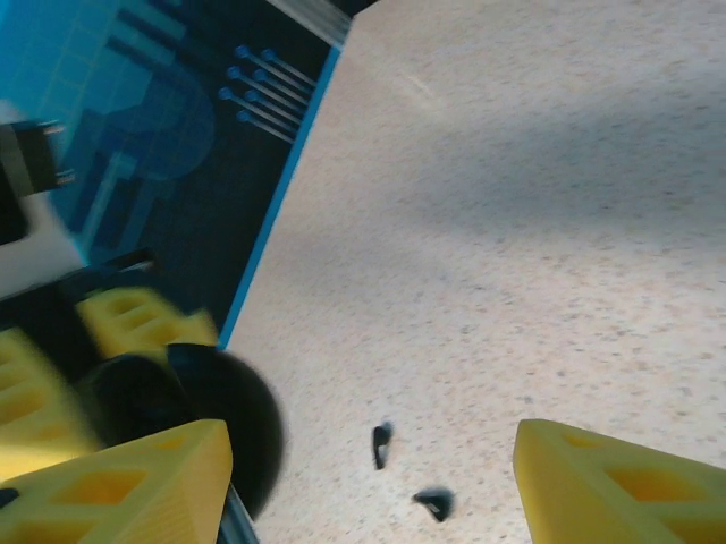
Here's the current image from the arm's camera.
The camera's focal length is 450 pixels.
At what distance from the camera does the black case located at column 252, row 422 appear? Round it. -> 11 cm
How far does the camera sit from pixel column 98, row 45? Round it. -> 62 cm
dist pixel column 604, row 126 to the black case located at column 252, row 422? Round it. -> 29 cm
